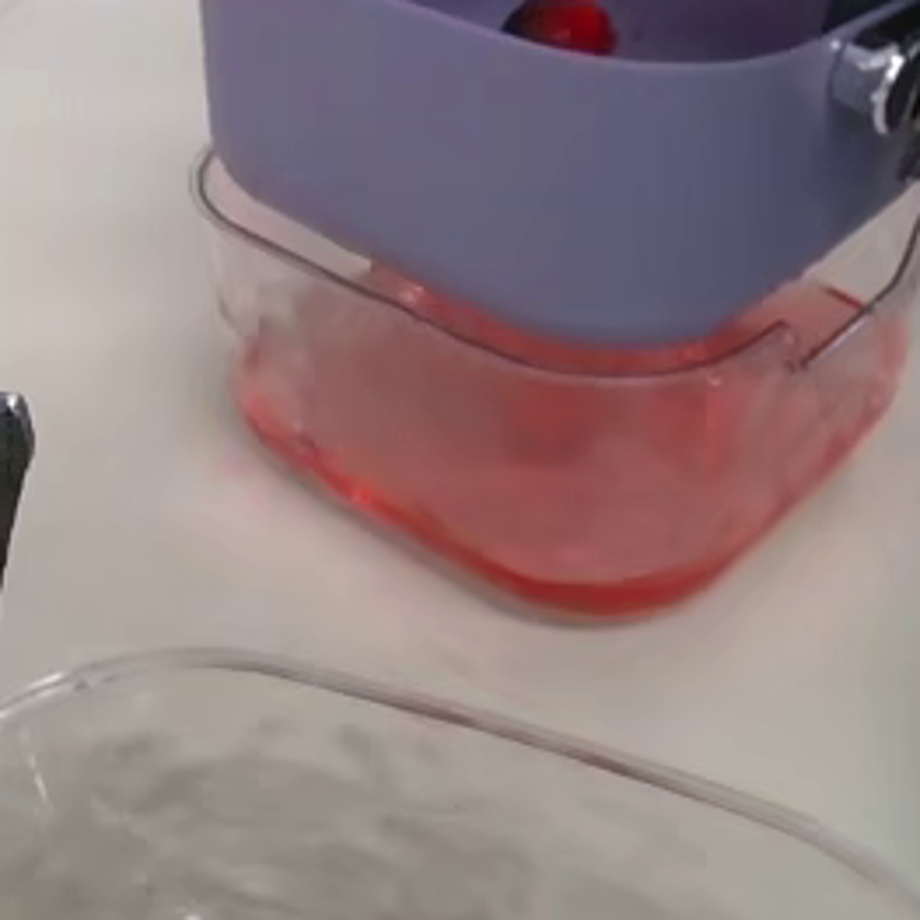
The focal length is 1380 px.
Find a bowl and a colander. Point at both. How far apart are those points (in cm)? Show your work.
Bowl: pixel (442, 900), depth ≈ 24.8 cm
Colander: pixel (550, 141), depth ≈ 23.6 cm
Offset across the image ≈ 13.7 cm
Depth offset = 24.8 − 23.6 = 1.2 cm
Straight-line distance = √(offset across the image² + depth offset²) = √(13.7² + 1.2²) = 13.8 cm
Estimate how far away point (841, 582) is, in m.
0.31
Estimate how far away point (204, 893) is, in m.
0.25
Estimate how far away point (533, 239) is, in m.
0.25
